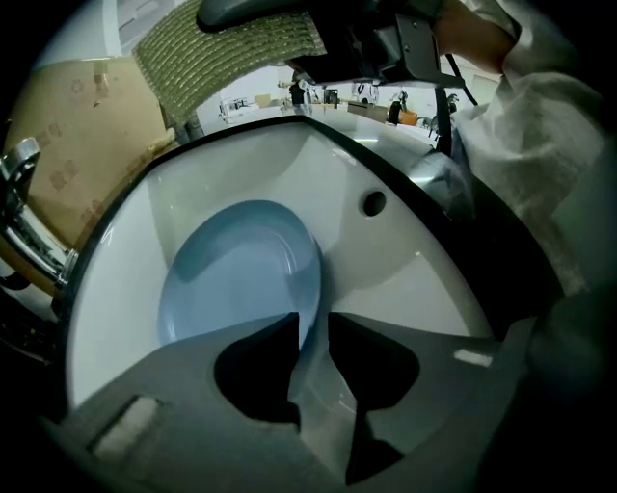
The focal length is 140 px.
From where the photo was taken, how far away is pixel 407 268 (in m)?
0.08

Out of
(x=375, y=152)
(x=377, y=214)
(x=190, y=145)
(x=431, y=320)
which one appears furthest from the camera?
(x=190, y=145)

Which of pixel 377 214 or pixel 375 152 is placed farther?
pixel 377 214

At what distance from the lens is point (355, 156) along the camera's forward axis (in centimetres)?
10.7

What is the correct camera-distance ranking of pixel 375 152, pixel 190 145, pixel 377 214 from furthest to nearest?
pixel 190 145 → pixel 377 214 → pixel 375 152

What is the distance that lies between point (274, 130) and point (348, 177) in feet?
0.59

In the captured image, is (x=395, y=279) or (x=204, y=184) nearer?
(x=395, y=279)

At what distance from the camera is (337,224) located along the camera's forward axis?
136 millimetres

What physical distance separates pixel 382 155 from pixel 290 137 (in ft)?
0.68

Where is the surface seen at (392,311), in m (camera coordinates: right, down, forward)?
(0.053, 0.045, 0.081)

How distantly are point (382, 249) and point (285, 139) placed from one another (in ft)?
0.80

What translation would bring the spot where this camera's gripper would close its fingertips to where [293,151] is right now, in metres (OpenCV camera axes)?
(-0.037, -0.208, 0.113)

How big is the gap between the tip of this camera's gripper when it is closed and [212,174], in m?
0.28

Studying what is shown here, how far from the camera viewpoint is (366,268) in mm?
104

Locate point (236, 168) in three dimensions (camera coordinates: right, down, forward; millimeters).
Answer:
(-131, -132, 225)

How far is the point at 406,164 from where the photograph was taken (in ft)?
0.25

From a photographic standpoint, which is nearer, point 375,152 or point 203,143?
point 375,152

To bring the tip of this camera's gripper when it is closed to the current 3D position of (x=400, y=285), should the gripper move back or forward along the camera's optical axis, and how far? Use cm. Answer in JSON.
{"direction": "back", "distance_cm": 2.7}

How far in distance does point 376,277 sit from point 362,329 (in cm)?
4.2

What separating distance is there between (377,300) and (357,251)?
4.1 cm

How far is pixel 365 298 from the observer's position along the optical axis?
98 millimetres

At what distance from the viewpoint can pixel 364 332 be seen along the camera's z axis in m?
0.06

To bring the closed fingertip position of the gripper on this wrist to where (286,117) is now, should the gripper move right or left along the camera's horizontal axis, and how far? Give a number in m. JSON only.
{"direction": "left", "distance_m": 0.049}

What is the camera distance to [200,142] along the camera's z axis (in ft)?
0.62

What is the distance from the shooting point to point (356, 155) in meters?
0.10

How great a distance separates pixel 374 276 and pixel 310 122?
0.722ft

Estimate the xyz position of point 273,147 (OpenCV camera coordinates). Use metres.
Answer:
(-0.066, -0.167, 0.226)
